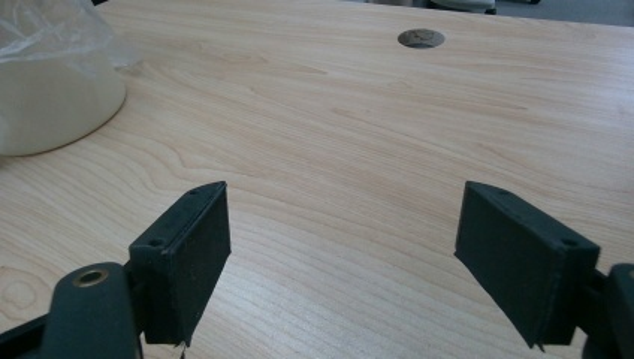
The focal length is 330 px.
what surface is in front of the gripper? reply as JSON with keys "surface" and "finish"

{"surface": "table", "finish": "light wood grain"}

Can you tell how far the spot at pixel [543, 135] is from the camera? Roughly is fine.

roughly 23 cm

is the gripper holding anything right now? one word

No

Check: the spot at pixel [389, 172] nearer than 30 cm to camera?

yes

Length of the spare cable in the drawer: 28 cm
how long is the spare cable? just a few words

28 cm

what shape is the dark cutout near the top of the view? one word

Round

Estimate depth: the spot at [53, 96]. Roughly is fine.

roughly 25 cm

